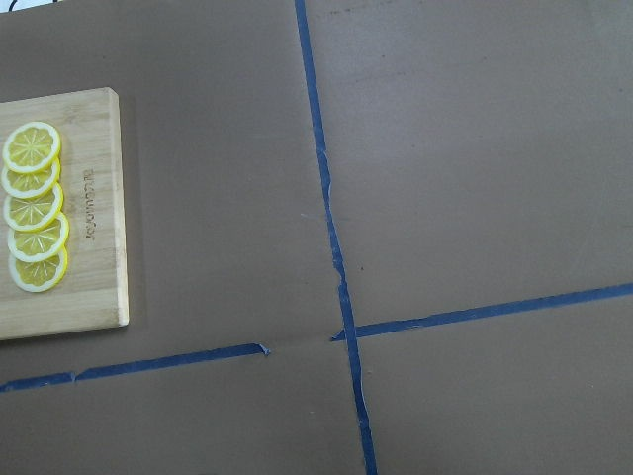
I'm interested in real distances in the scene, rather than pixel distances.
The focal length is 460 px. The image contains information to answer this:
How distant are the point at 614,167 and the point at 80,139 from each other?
52.1cm

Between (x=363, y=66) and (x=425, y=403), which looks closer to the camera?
(x=425, y=403)

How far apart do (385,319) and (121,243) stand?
0.868 feet

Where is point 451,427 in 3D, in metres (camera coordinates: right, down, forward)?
(0.119, 0.171, 0.407)

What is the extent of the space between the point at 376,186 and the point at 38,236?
1.082 feet

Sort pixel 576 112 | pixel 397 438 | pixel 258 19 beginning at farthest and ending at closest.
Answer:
pixel 258 19, pixel 576 112, pixel 397 438

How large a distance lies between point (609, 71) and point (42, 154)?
0.564 m

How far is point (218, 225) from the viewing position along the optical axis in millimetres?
452

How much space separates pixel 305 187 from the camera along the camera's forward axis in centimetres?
45.1

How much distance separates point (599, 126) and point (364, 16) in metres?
0.256

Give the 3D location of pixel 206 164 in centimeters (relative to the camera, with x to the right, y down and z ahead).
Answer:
(-11.3, -7.2, 46.3)

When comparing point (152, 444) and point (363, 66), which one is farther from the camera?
point (363, 66)

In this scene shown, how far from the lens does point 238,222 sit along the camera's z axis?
1.479ft

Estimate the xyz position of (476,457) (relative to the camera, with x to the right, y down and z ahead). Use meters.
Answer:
(0.139, 0.195, 0.402)

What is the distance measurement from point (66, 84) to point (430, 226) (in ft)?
1.343

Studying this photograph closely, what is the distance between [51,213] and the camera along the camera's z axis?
0.440 meters

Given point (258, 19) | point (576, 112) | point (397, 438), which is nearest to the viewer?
point (397, 438)

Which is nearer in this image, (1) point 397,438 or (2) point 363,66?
(1) point 397,438

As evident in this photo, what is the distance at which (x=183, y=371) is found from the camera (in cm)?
43.3

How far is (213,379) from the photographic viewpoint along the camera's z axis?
0.430 metres

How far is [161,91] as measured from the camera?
1.571 feet

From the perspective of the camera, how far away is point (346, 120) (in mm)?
458

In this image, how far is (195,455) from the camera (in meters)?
0.420
